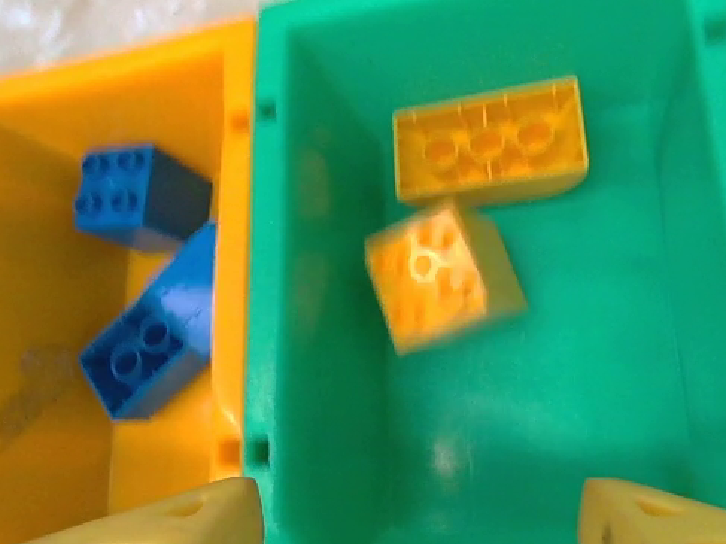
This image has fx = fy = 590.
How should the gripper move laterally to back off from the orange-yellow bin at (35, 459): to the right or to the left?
right

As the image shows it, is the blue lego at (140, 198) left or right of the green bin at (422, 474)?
left

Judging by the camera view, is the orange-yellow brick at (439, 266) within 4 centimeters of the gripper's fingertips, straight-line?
no

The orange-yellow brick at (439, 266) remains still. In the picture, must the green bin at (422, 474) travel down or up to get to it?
up

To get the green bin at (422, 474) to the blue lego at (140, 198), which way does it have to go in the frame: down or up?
up

